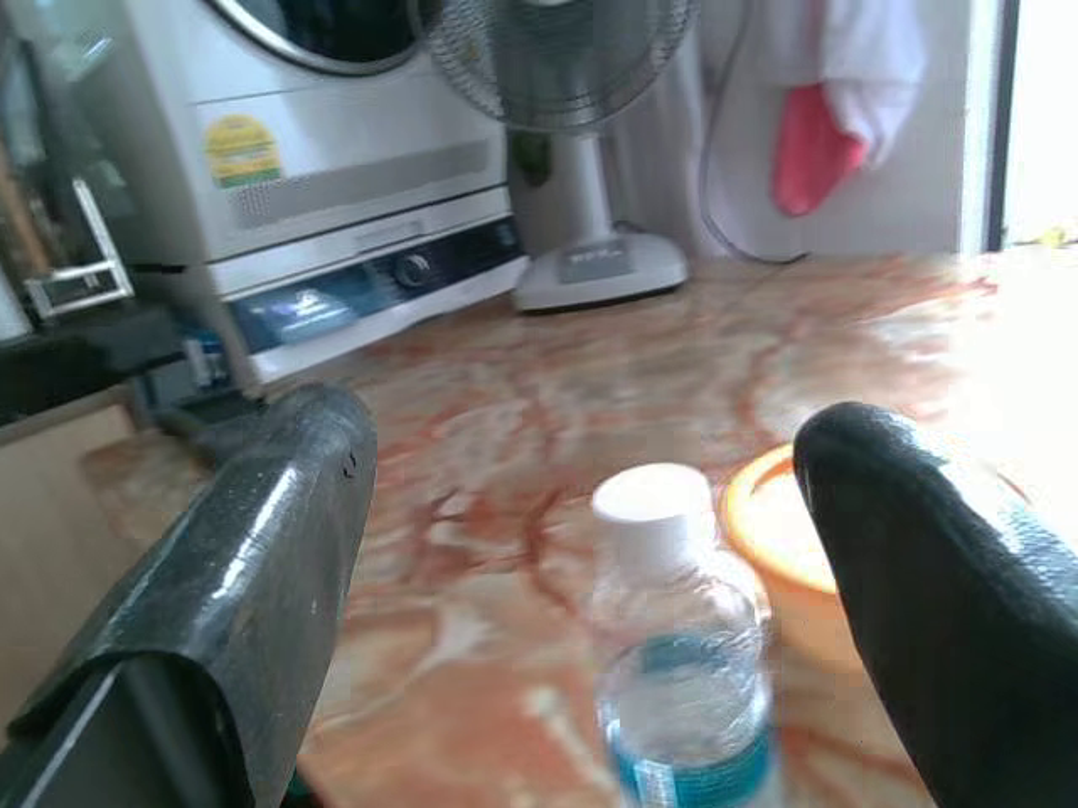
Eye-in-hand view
Tell me the distance between the camera and the white cap at pixel (652, 509). Measure in cm. Reply in plain English.

Roughly 17.5 cm.

Could you tell me the width of the white cap at pixel (652, 509)? Measure in cm. Reply in plain English.

Maybe 2.9 cm.

